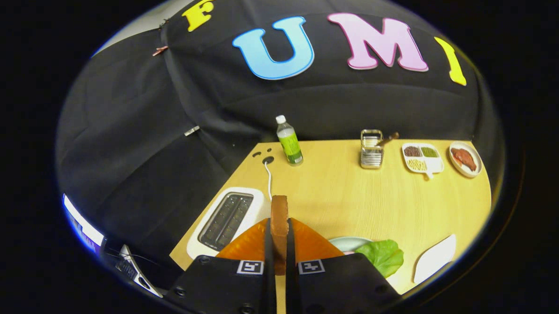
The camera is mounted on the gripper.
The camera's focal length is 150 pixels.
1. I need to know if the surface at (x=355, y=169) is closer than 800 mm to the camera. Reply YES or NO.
YES
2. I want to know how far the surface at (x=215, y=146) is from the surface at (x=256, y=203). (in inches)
29.2
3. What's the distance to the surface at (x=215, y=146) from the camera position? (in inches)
34.8
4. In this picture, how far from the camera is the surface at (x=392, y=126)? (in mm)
531
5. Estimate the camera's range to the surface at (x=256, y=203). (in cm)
25.1
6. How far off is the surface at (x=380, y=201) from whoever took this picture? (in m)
0.328
